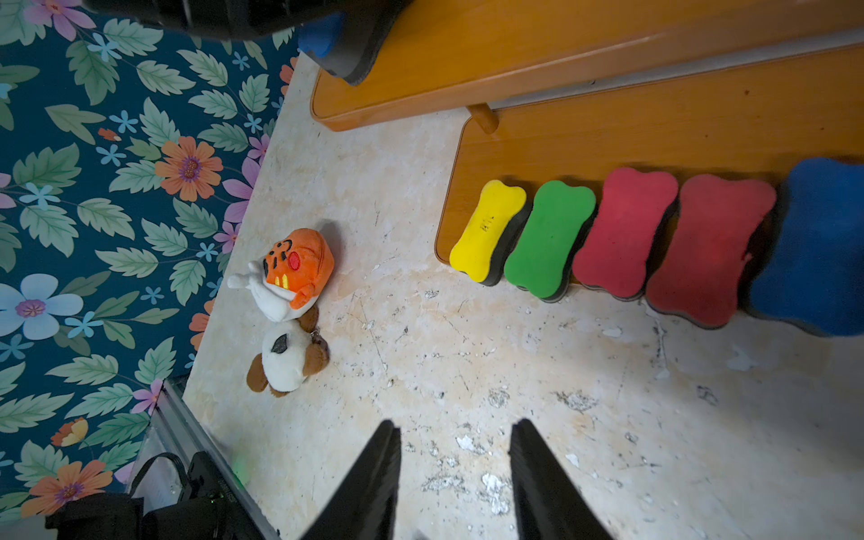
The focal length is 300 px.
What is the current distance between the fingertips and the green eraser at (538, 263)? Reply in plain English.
The gap is 0.13 metres.
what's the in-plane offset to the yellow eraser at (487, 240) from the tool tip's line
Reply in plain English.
Needs 0.03 metres to the right and 0.00 metres up to point at the yellow eraser at (487, 240).
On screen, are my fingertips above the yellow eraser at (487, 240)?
No.
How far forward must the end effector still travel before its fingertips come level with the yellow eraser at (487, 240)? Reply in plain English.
I'd say 0.14 metres.
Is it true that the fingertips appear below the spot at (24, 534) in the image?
No.
